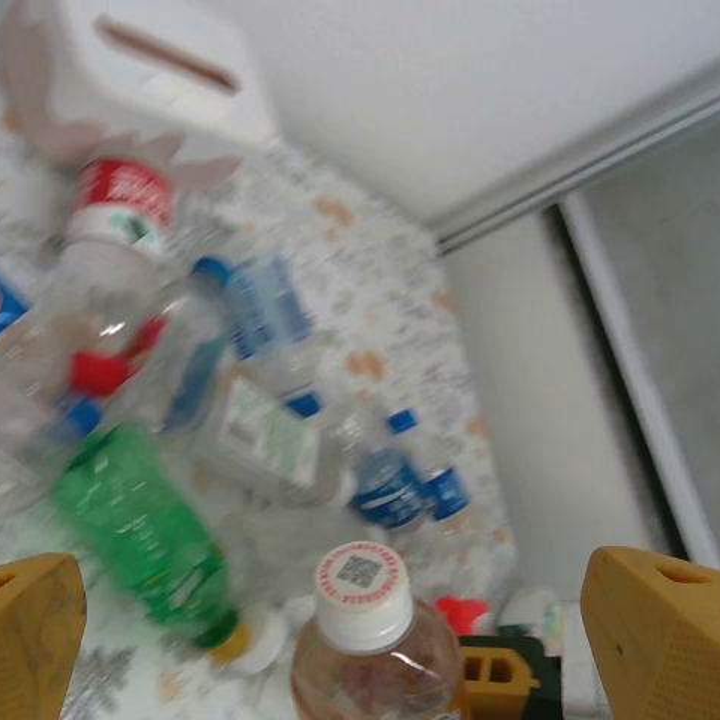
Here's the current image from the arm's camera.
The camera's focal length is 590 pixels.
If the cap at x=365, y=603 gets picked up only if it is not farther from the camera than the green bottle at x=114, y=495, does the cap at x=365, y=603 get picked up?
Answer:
yes
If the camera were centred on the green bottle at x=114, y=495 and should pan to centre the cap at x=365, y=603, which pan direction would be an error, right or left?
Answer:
left
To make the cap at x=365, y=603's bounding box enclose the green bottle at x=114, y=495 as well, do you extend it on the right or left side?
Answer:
left
